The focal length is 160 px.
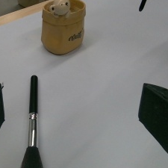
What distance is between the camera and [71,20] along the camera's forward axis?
0.27 meters

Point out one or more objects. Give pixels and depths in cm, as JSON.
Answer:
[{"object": "flat brush", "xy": [32, 119], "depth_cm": 19.9}, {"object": "matte white desk", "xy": [105, 82], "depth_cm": 27.0}]

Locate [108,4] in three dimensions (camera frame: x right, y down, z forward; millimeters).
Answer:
(71, -237, 495)

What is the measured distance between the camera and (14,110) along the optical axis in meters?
0.21

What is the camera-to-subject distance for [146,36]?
1.237 ft

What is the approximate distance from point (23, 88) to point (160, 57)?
25.4cm

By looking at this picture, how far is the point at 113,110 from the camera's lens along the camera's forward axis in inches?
9.19

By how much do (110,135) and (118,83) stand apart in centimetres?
9.4

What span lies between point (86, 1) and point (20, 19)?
220mm

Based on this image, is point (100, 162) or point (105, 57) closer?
point (100, 162)

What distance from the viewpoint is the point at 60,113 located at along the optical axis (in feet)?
0.72

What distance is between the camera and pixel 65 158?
181 millimetres

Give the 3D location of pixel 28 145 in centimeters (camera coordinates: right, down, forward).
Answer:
(-6.5, 7.1, 18.0)

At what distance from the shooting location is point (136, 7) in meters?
0.48

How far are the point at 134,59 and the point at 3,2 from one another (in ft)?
7.16

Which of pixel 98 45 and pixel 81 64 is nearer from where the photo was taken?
pixel 81 64

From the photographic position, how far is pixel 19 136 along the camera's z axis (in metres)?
0.19

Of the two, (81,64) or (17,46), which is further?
(17,46)
